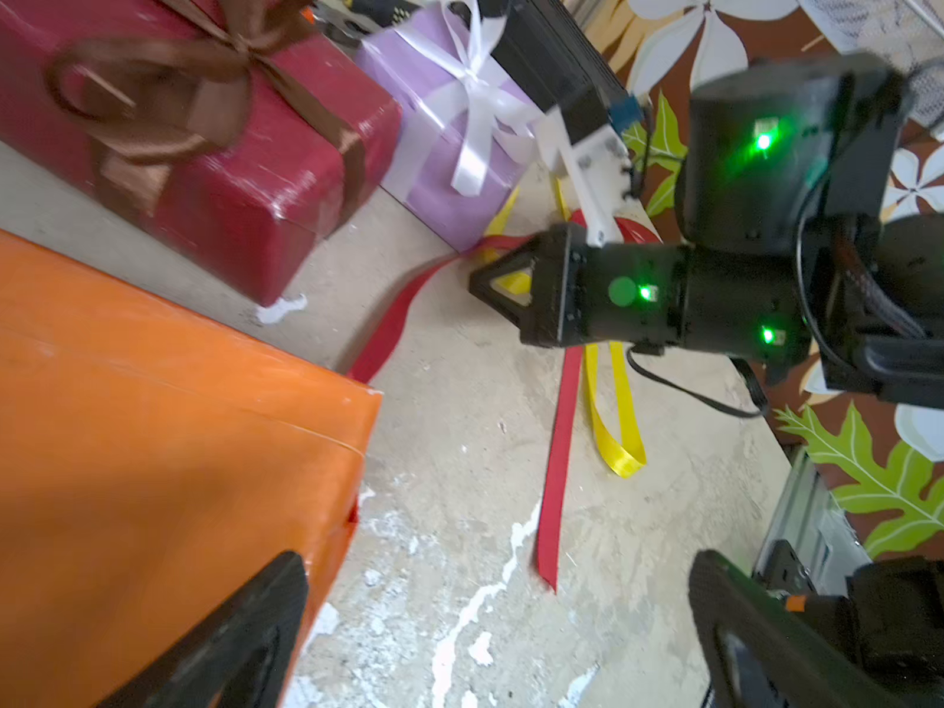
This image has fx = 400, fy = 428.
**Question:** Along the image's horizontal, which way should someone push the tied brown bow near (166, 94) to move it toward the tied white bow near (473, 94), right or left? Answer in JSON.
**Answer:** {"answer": "right"}

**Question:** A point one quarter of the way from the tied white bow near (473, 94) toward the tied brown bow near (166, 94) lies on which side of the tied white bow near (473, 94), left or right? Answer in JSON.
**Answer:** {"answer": "left"}

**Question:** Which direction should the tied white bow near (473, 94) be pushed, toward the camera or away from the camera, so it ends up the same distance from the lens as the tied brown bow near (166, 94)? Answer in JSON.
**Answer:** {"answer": "toward the camera"}

